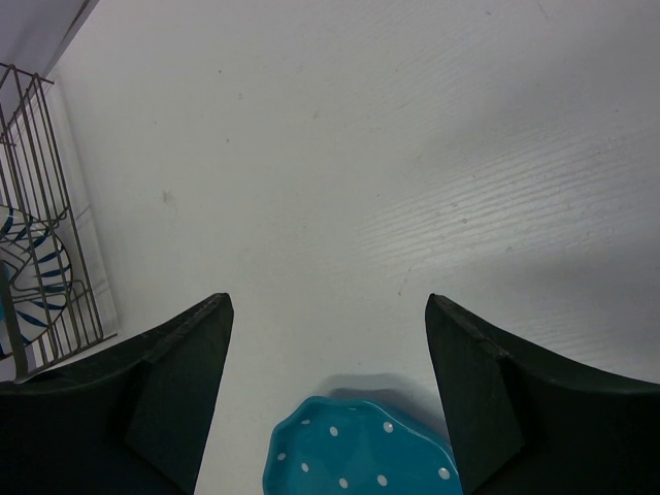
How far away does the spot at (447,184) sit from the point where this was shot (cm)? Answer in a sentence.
The camera is separated from the spot at (447,184) by 24 centimetres.
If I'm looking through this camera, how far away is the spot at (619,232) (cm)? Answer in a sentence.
The camera sees the spot at (619,232) at a depth of 19 centimetres.
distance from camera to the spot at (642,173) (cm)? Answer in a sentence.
The spot at (642,173) has a depth from the camera of 19 centimetres.
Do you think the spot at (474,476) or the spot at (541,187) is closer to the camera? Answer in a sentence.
Of the two, the spot at (474,476) and the spot at (541,187), the one nearest the camera is the spot at (474,476).
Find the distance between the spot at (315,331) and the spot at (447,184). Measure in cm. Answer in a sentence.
The vector from the spot at (315,331) to the spot at (447,184) has a length of 15 centimetres.
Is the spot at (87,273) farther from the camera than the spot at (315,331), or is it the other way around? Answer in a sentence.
Comparing how far the spot at (87,273) and the spot at (315,331) are from the camera, the farther is the spot at (87,273).
